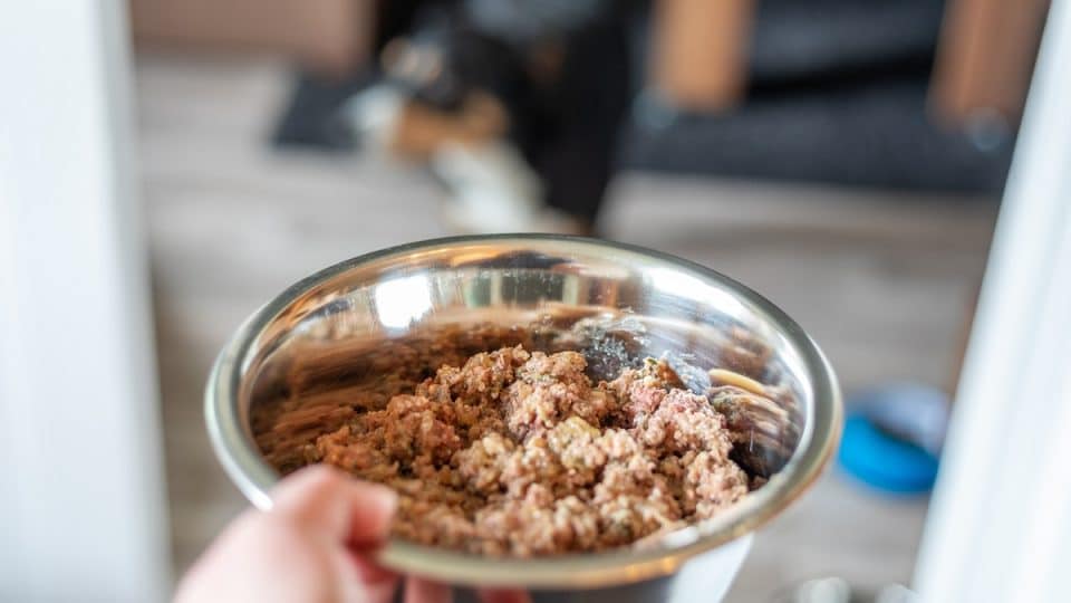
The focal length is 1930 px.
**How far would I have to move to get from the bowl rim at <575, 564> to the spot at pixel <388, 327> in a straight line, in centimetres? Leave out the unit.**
16.1

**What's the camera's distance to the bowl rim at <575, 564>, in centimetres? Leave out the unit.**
59.7

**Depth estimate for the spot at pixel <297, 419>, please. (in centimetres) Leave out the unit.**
70.5

